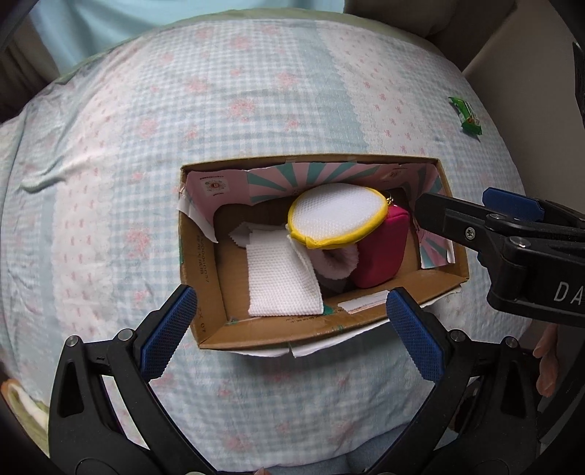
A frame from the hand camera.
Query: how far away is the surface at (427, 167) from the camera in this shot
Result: 26.4 centimetres
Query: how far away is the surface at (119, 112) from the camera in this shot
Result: 30.7 centimetres
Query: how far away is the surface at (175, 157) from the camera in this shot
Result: 30.4 centimetres
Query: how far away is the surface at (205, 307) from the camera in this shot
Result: 19.8 centimetres
